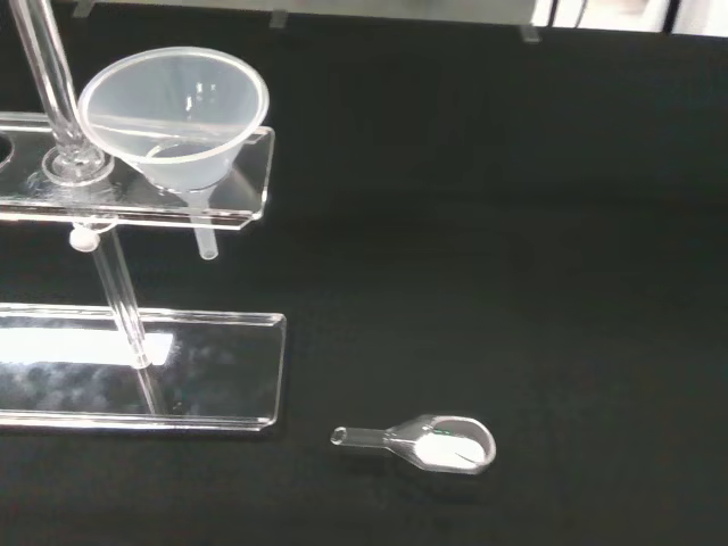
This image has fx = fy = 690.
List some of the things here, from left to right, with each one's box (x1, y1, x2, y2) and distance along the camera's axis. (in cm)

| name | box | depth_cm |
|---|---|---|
| clear acrylic funnel stand | [0, 0, 286, 431] | 49.4 |
| translucent plastic funnel | [78, 47, 268, 208] | 36.7 |
| clear glass scoop | [331, 415, 496, 474] | 45.9 |

